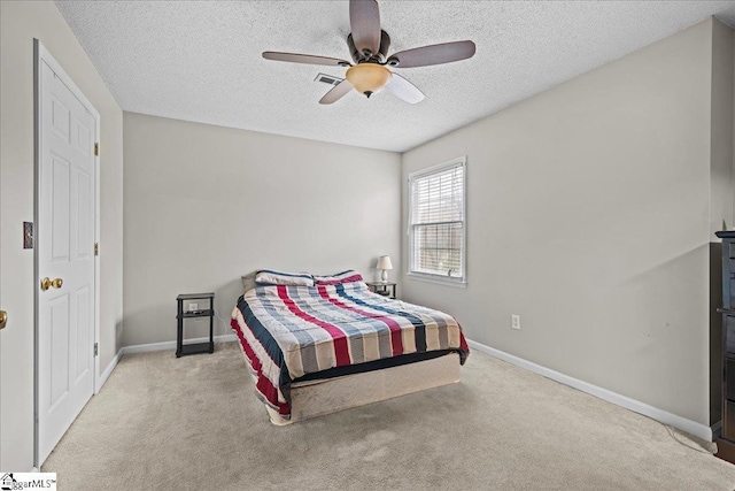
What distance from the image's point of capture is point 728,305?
2.00 metres

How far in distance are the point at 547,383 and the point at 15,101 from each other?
3.92 m

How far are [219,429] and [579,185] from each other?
323 cm

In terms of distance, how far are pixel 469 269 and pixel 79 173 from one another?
11.9 ft

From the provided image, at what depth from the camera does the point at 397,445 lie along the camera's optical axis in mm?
2061

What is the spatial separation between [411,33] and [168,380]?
334 centimetres

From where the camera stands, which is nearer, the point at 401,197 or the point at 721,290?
the point at 721,290

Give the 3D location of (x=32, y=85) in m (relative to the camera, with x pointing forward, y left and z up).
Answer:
(1.79, 1.70, 0.81)

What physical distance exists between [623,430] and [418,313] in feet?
5.05

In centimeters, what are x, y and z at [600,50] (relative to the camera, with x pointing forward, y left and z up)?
(252, -167, 140)

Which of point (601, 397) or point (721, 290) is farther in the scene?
point (601, 397)

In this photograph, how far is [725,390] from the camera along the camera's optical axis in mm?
2014

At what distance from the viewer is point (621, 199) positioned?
8.59 feet

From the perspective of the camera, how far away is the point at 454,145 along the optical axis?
4266 mm

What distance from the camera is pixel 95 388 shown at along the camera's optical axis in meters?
2.72

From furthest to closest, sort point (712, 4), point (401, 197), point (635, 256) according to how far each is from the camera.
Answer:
point (401, 197), point (635, 256), point (712, 4)

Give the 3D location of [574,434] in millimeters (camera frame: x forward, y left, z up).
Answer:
(2197, -1296, -1178)

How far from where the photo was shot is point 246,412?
2.46 m

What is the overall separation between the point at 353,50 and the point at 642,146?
214cm

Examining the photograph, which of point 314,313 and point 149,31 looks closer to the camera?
point 149,31

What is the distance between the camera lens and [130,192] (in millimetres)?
3770

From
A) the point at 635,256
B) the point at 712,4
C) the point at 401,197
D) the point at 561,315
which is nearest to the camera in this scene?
the point at 712,4

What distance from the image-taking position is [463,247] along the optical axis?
411 cm
